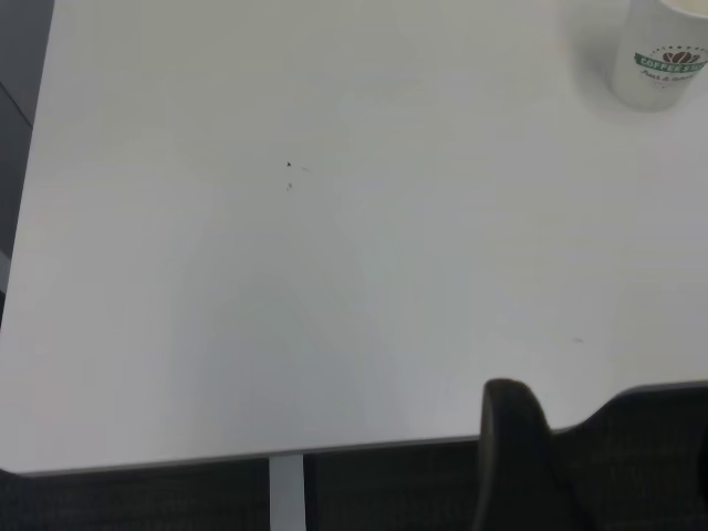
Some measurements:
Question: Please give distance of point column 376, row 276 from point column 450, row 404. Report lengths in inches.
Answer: 4.6 inches

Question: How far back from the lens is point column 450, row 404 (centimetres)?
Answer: 49.7 centimetres

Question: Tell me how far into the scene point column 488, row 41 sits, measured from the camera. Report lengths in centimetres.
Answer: 64.3 centimetres

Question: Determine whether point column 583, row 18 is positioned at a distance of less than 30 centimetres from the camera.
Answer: Nope

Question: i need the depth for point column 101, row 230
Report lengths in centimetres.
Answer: 56.7 centimetres

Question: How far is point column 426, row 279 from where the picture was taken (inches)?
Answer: 21.3 inches

